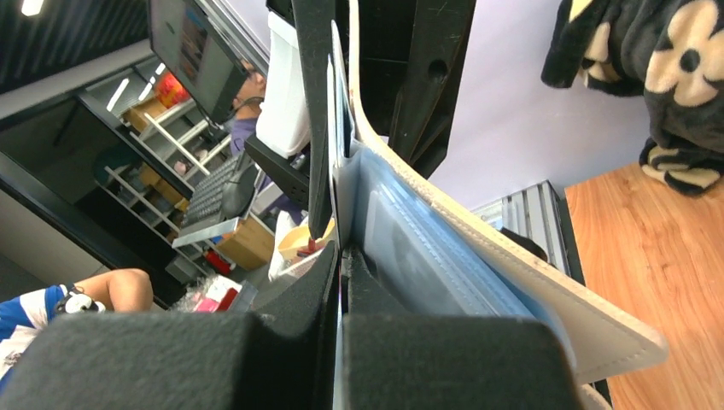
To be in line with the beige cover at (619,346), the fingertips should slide 64 mm to the right.
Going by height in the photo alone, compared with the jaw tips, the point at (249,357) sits lower.
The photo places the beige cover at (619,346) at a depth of 81 mm.
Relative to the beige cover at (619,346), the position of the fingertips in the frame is higher.
